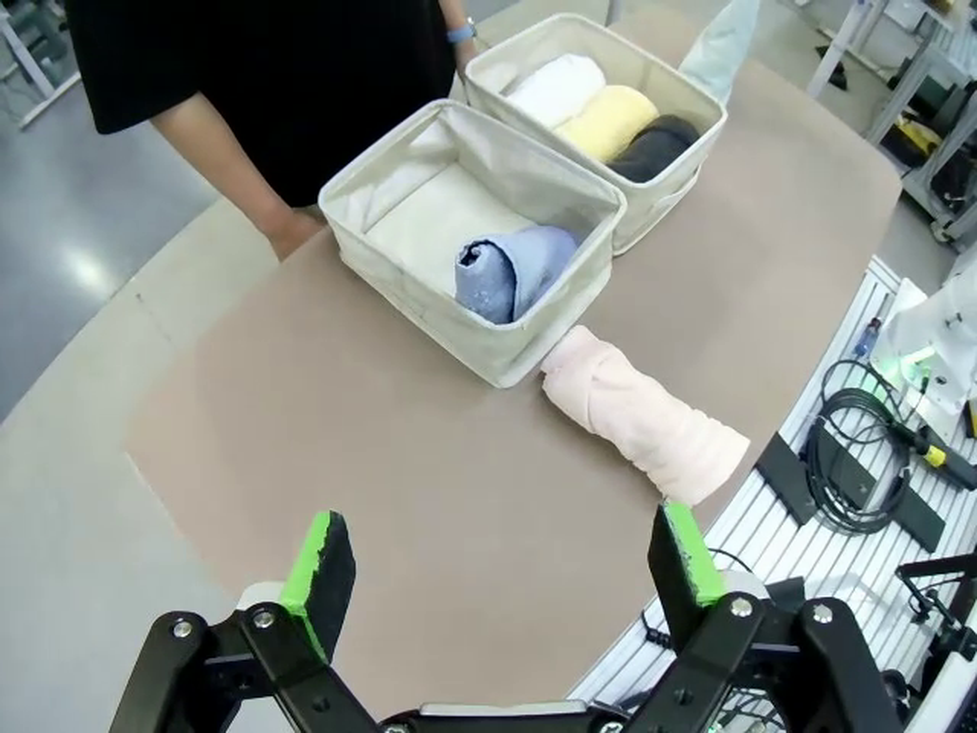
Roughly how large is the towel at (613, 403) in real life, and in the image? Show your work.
True size ~ 22.3 cm
Edge pixels: (548, 357), (724, 481)
Size in the image = sqrt((724 - 548)**2 + (481 - 357)**2) = 215 px
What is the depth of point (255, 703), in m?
1.18
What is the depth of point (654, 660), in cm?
63.6
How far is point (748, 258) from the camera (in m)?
0.68
